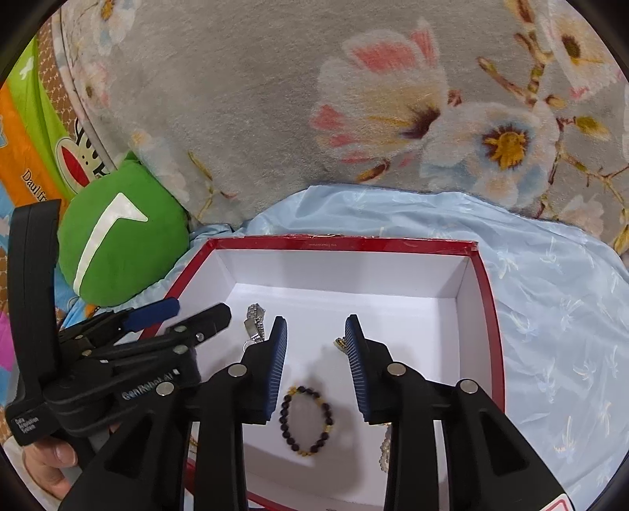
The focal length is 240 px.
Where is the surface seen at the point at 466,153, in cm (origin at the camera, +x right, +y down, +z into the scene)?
(19.7, -14.5, 25.1)

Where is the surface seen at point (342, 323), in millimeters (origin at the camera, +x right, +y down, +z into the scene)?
(31, 69, 280)

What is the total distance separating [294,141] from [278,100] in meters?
0.066

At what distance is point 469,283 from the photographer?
0.213m

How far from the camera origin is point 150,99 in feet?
0.853

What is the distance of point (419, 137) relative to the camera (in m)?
0.257

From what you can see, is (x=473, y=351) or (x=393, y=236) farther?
(x=393, y=236)

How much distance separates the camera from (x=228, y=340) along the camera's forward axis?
29.3 cm

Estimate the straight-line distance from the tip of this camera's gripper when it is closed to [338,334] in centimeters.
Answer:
15.0

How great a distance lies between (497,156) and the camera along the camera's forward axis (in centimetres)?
22.9

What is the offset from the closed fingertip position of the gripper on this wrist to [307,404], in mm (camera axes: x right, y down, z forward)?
(-10, 105, 88)

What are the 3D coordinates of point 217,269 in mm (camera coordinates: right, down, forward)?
(-140, 7, 327)

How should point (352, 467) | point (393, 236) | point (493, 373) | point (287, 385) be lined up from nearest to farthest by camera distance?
point (493, 373), point (352, 467), point (287, 385), point (393, 236)

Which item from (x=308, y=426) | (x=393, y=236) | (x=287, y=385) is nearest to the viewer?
(x=308, y=426)

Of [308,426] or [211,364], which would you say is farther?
[211,364]

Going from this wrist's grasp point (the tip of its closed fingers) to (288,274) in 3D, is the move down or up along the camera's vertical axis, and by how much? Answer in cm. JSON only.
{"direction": "up", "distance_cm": 2.4}

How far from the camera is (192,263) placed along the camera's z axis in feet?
0.928

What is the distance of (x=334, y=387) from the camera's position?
0.741 ft

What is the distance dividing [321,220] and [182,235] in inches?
12.35

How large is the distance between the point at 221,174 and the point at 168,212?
0.535 ft

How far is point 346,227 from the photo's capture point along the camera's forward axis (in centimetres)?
34.2

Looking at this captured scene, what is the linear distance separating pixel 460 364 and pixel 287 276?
0.771ft

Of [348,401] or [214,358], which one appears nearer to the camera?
[348,401]

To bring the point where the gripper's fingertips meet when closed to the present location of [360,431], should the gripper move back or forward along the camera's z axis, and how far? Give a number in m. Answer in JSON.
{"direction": "forward", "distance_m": 0.058}

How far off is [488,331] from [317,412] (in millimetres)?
174

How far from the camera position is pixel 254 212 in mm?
442

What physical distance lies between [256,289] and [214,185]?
217mm
